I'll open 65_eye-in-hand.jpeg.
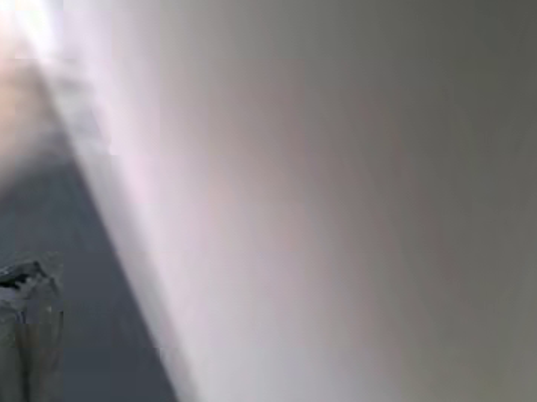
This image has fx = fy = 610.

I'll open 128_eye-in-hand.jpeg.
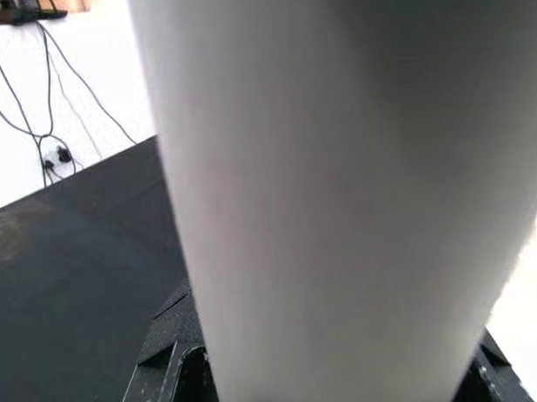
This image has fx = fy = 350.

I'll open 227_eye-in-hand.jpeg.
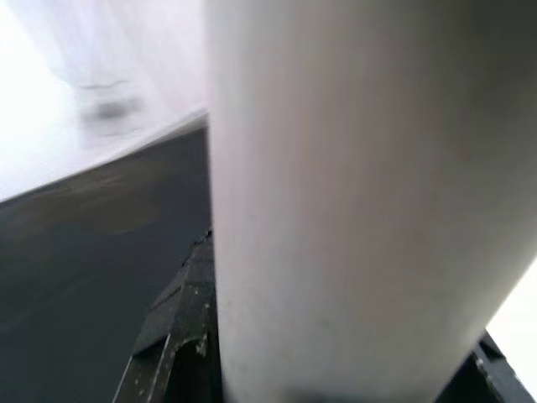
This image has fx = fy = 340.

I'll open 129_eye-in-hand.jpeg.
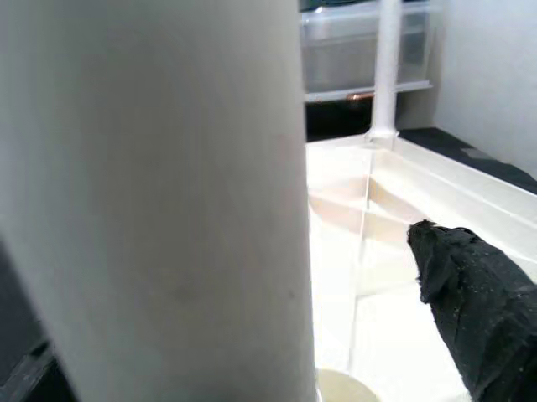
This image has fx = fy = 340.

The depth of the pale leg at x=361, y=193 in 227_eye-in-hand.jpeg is 4 centimeters.
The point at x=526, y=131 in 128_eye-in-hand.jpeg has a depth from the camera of 4 centimeters.
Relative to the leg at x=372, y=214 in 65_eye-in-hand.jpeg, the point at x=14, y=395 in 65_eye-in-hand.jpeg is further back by 4 centimeters.
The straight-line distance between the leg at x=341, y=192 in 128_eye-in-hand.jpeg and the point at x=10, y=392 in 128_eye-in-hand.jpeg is 35 centimeters.
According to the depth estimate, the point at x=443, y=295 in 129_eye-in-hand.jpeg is 8 centimeters from the camera.
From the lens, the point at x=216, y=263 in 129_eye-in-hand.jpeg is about 5 centimeters away.
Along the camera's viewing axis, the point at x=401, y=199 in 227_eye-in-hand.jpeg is 4 centimeters out.
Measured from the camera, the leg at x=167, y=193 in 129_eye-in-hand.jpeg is 5 centimeters away.
